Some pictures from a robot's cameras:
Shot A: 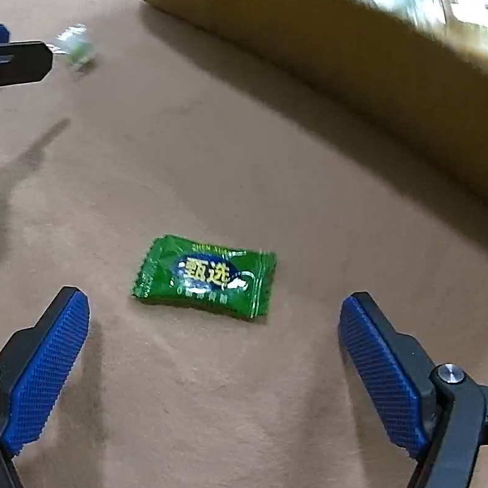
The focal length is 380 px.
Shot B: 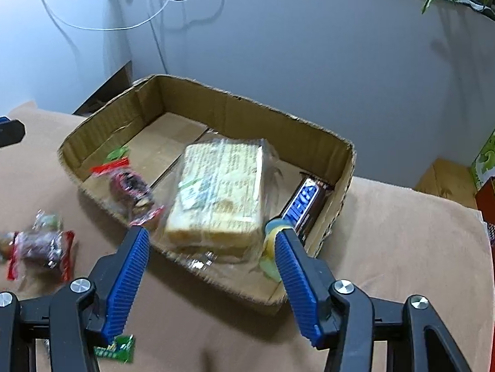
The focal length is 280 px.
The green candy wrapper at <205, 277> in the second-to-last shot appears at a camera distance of 12.7cm.
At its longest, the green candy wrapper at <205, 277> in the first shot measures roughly 4.7cm.
